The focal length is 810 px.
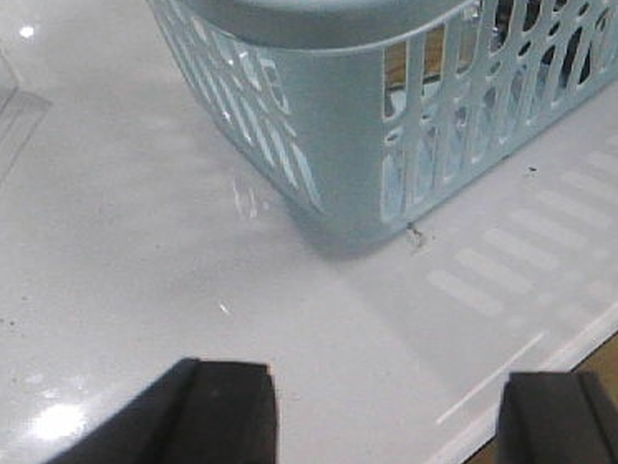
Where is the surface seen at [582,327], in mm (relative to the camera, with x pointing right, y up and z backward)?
(129, -45, -375)

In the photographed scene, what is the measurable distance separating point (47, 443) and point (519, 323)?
22.1cm

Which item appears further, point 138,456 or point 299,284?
point 299,284

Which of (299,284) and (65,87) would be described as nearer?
(299,284)

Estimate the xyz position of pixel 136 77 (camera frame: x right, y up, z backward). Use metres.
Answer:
(-0.104, 0.094, -0.509)

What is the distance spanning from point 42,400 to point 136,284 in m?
0.07

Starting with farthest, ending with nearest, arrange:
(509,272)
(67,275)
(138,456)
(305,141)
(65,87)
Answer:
(65,87) → (67,275) → (509,272) → (305,141) → (138,456)

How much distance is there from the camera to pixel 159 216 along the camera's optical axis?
44.5cm

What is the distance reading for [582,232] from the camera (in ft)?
1.32

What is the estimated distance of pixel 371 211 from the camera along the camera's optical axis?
37.9 centimetres

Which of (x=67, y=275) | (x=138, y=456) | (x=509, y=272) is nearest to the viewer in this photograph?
(x=138, y=456)

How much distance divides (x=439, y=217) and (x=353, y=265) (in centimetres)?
5.3

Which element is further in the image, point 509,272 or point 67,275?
point 67,275

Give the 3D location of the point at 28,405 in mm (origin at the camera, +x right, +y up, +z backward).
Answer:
(-127, -79, -390)

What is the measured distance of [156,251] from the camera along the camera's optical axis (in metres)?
0.43

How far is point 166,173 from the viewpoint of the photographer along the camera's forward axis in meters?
0.46

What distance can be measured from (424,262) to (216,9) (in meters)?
0.19

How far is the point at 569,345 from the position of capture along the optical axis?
0.37 m

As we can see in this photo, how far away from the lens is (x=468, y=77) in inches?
13.40

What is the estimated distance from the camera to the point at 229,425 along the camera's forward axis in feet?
0.33

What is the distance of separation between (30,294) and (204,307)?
8.9 centimetres

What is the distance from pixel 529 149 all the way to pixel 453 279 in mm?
94

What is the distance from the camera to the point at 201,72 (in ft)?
1.37
